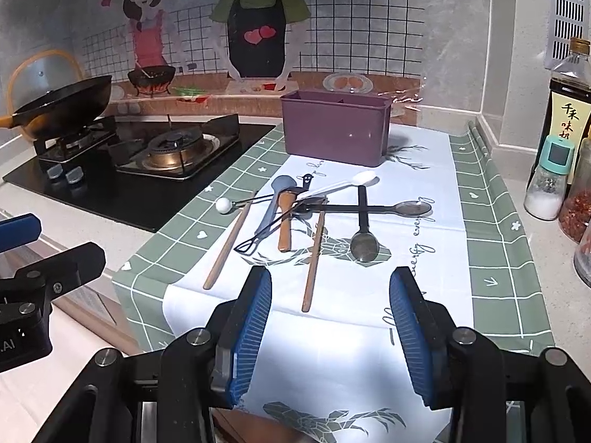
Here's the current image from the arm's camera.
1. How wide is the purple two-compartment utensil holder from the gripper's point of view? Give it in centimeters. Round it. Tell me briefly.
19 cm wide.
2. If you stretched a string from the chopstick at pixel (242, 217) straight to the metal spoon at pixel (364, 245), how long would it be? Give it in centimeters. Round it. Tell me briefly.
approx 17 cm
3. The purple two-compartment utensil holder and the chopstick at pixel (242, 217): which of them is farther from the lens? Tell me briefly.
The purple two-compartment utensil holder is more distant.
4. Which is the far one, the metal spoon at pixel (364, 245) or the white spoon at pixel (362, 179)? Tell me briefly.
The white spoon sits farther back.
